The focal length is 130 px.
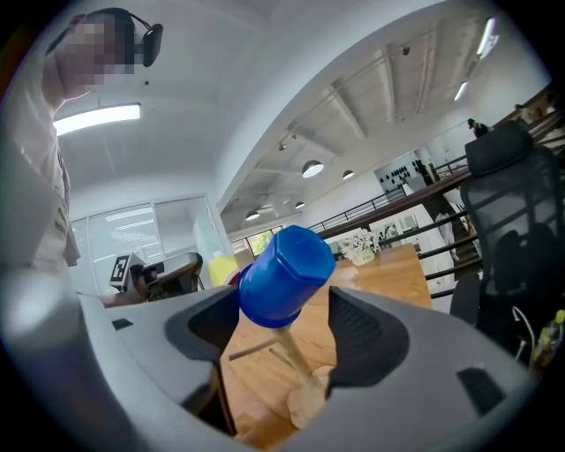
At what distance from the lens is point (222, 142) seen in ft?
6.257

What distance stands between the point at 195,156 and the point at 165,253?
2.006 meters

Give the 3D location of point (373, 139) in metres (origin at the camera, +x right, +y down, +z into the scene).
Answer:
(3.957, -3.723, 4.628)

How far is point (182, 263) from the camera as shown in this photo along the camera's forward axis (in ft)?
0.581

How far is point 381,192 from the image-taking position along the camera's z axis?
510.1 centimetres

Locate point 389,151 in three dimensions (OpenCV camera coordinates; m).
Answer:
(4.599, -3.137, 4.468)

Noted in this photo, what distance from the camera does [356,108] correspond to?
3.026 meters

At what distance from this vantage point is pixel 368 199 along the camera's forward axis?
5495mm

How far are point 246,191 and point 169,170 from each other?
3.552m

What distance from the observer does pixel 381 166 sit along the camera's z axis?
16.182 ft

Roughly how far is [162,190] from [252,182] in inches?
138.27

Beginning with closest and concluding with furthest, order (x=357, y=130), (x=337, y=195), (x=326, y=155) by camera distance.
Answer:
(x=357, y=130), (x=326, y=155), (x=337, y=195)

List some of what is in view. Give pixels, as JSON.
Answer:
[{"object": "blue cup", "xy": [285, 275]}]

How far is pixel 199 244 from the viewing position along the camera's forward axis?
206.6cm

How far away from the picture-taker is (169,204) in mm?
1860

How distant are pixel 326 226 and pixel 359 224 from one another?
6198 millimetres

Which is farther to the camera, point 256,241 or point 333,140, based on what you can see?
point 256,241

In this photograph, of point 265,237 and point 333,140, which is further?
point 265,237
